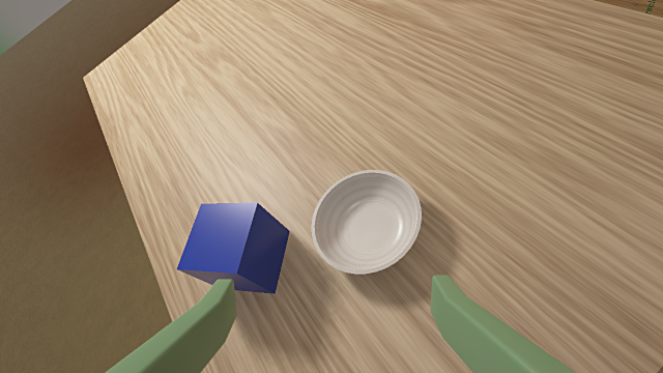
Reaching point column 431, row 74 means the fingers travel 105 millimetres to the right, 108 millimetres up and 251 millimetres forward.
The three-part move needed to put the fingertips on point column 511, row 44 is 178 millimetres to the right, 136 millimetres up and 239 millimetres forward.
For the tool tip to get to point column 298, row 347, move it 26 millimetres to the left, 106 millimetres down and 104 millimetres forward.
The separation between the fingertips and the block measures 143 millimetres.
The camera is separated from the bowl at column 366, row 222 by 308 millimetres.
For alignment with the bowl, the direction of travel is right.
